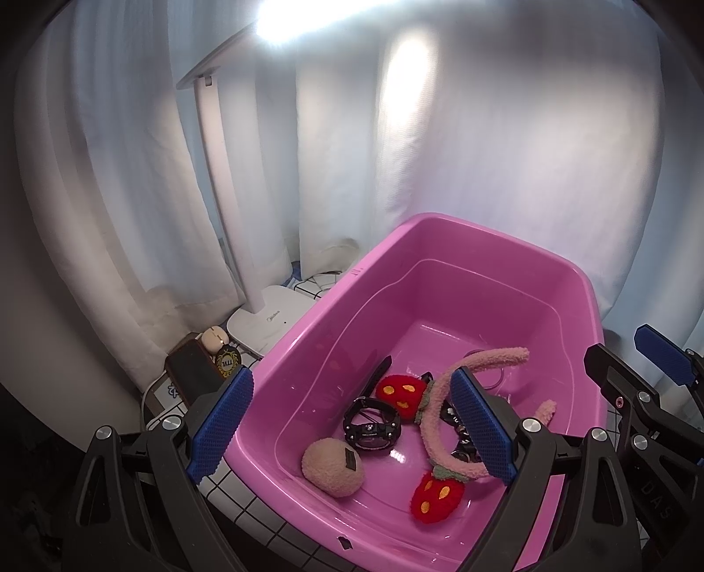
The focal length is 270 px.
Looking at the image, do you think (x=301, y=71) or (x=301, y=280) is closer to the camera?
(x=301, y=71)

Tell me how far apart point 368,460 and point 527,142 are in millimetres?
420

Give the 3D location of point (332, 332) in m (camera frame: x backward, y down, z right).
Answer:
(-0.225, 0.033, -0.017)

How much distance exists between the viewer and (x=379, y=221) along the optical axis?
30.2 centimetres

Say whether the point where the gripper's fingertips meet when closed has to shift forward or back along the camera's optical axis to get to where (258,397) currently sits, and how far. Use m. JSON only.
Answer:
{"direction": "forward", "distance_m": 0.028}

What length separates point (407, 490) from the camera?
0.793 ft

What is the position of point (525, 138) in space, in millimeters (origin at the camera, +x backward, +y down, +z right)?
(-235, -184, 205)

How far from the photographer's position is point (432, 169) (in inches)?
11.34

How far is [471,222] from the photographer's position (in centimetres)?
31.4

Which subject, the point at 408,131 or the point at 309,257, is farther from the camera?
the point at 309,257

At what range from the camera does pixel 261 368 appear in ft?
0.55

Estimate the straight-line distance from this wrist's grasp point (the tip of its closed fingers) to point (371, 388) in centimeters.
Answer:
21.8

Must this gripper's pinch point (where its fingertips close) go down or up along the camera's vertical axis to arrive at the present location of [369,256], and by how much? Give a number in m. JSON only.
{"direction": "up", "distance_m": 0.070}

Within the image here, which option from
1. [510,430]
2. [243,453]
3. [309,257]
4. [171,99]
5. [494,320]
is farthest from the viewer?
[309,257]

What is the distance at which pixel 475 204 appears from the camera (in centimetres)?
31.9

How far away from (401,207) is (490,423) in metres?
0.25

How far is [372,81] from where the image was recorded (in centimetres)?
27.0

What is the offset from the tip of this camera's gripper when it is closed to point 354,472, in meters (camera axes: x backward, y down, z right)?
(-0.095, 0.143, 0.002)

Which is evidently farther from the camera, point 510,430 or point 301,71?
point 301,71

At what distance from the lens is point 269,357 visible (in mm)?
175

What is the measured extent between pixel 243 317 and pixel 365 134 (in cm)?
34.3

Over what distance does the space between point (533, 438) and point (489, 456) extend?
0.02 m

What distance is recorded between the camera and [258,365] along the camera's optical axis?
0.17 meters

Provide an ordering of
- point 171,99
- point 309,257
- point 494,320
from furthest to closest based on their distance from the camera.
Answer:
point 309,257
point 494,320
point 171,99

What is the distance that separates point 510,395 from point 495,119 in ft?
1.20

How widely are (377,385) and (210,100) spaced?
1.342ft

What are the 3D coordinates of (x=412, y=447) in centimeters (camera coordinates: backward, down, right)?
(-28.1, 18.5, 7.1)
